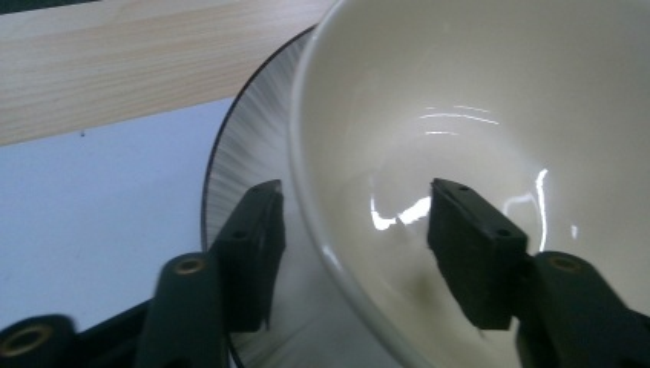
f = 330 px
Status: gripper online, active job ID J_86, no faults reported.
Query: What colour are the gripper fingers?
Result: The gripper fingers are black.
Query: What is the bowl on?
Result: On a plate.
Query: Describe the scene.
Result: A glossy cream bowl rests on a plate with a dark rim and a streaked pattern. Two black gripper fingers reach in from the bottom, one on each side of the bowl's edge. Behind them are a plain pale surface and a strip of light wood grain.
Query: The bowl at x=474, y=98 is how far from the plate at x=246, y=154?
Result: 101 mm
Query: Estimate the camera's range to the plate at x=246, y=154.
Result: 118 mm
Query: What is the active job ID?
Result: J_86
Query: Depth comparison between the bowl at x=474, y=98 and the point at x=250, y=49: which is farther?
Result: The point at x=250, y=49
